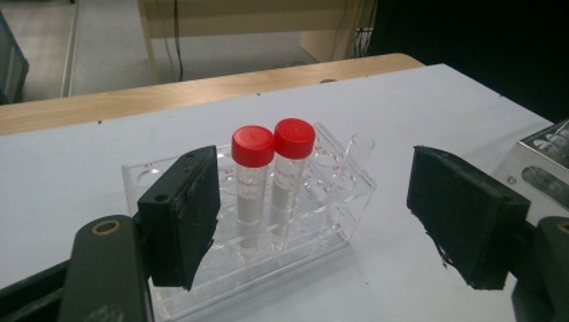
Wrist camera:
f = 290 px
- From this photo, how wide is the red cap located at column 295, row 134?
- 2.0cm.
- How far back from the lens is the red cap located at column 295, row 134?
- 14.5cm.
